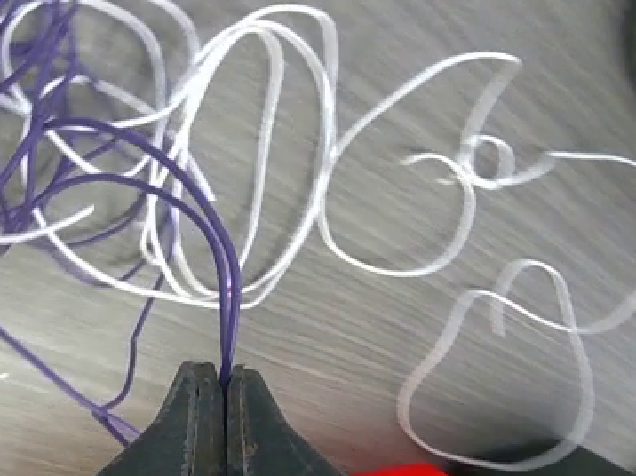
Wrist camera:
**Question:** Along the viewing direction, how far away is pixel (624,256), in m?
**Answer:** I'd estimate 0.438 m.

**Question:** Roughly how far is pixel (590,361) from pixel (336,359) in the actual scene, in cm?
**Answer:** ~20.4 cm

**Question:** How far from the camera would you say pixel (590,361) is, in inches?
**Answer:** Approximately 17.6 in.

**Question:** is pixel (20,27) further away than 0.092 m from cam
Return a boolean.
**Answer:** true

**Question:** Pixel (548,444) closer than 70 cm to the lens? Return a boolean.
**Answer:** true

